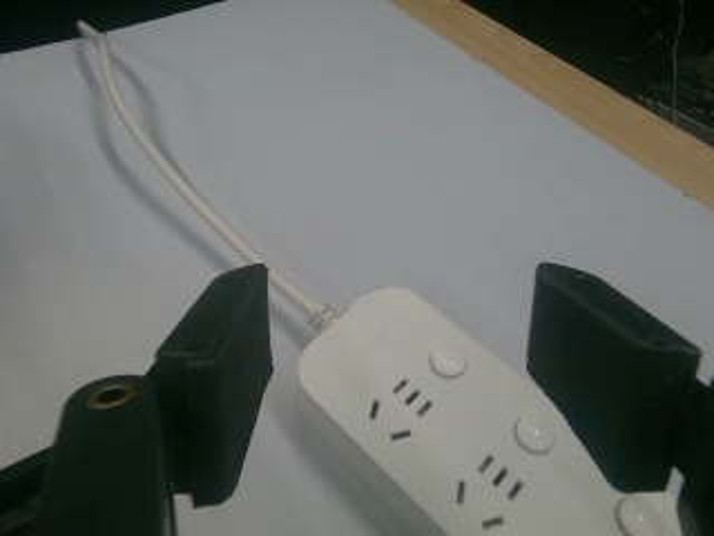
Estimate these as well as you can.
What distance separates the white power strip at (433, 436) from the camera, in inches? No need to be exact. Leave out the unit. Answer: 7
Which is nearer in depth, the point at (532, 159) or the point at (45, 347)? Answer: point at (45, 347)
